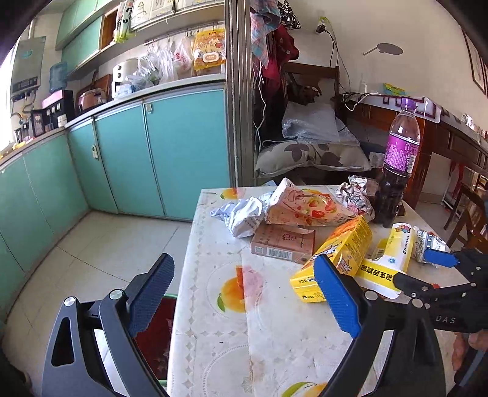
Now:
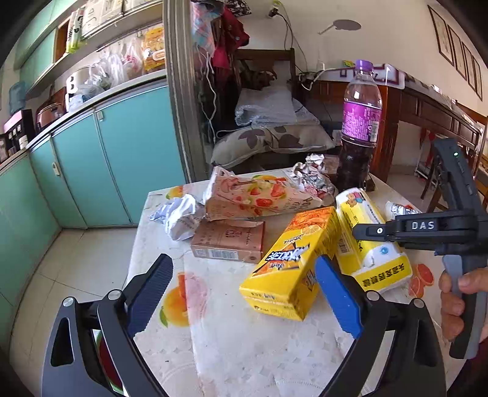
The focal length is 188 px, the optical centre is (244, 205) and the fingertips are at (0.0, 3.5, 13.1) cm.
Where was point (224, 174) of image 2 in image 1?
[291, 186]
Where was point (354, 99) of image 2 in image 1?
[397, 133]
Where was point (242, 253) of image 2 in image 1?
[296, 254]
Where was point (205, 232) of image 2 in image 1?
[264, 233]
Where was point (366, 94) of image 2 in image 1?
[408, 129]
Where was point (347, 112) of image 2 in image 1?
[390, 144]
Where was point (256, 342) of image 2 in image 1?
[302, 329]
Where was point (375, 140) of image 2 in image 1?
[411, 171]
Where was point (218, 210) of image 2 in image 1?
[277, 215]
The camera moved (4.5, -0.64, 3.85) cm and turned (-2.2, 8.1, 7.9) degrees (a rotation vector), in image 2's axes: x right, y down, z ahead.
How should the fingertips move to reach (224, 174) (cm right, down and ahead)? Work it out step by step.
Match in image 1: (291, 186)
Lens distortion: small
With the camera's turn undone = (291, 186) rotated by (2.2, -8.1, -7.9) degrees = (260, 175)
Shift in x = 260 − 224 = 36 px
Pixels from centre = 260 − 244 = 16 px
Depth = (focal length × move right − pixels from centre × move ahead) / shift = (188 × 4.5 − 16 × 3.85) / 36 = (846 − 61.6) / 36 = 784.4 / 36 = 21.8 cm
Right of the camera = (x − centre x) × depth / focal length = (224 − 244) × 21.8 / 188 = -2.3 cm
Down from the camera = (y − centre y) × depth / focal length = (174 − 205) × 21.8 / 188 = -3.6 cm
From the fingertips = (right, down, depth) − fingertips = (-2.3, -3.6, 21.8) − (0.0, 3.5, 13.1) = (-2.3, -7.1, 8.7) cm
If I closed now, would that point be between the fingertips? no
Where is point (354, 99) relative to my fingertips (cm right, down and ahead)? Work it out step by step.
Match in image 1: (397, 133)
Lens distortion: too large to triangulate
Depth ≈ 20.5 cm
Right of the camera ≈ 15.9 cm
Down from the camera ≈ -15.3 cm
From the fingertips = (right, down, depth) − fingertips = (15.9, -15.3, 20.5) − (0.0, 3.5, 13.1) = (15.9, -18.8, 7.4) cm
If I closed now, would that point be between the fingertips? no
